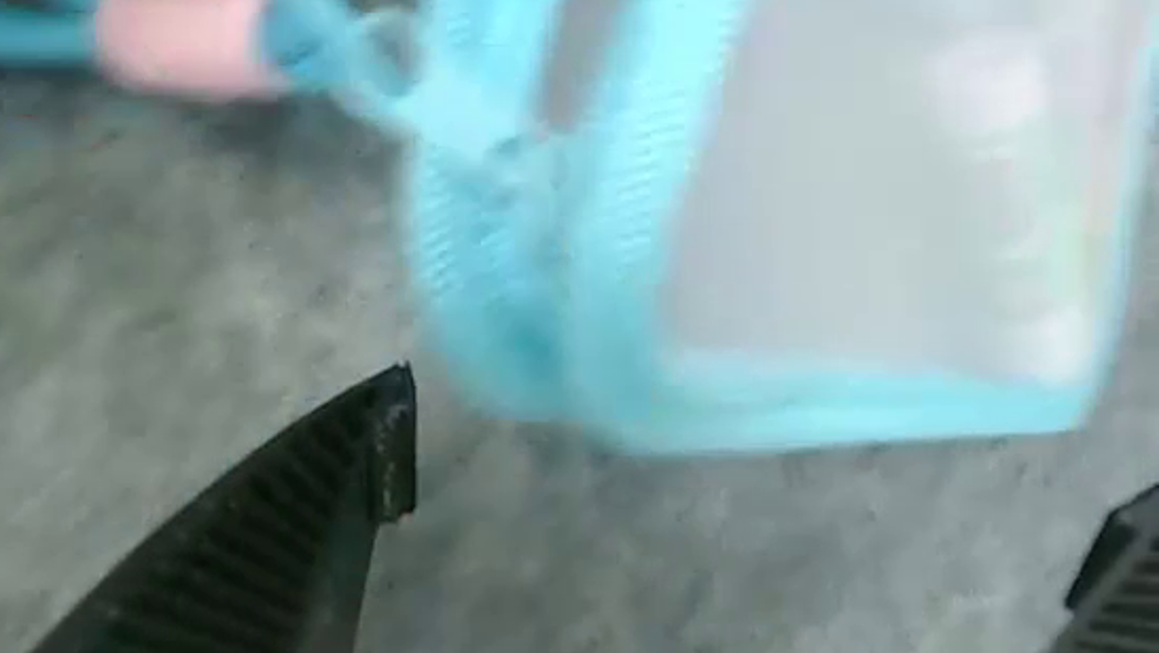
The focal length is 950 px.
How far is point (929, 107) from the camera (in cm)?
22.8
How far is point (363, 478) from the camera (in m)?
0.113
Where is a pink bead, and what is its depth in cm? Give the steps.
Position in the image: (181, 30)
Opposite edges: (95, 32), (256, 36)
Span in the image = √((256 - 95)² + (36 - 32)²) = 161 px
Real span ≈ 2.6 cm
Depth = focal length · real span / span in the image = 950 · 2.6 / 161 = 15.3 cm
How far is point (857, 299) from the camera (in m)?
0.216
